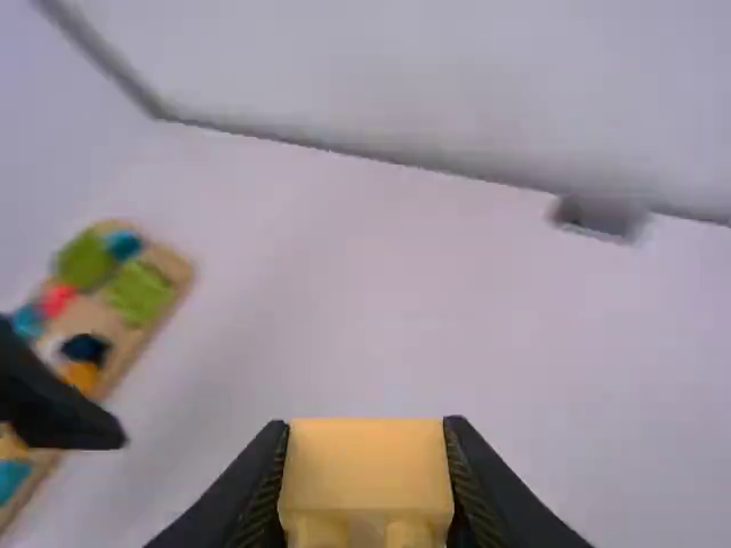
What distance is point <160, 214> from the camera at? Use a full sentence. The distance from the camera to point <160, 214> comes out to 61.5 cm.
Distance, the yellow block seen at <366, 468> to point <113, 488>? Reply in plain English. Straight-line distance, the yellow block seen at <366, 468> to point <113, 488>: 42.0 cm.
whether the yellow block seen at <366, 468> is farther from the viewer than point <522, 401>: No
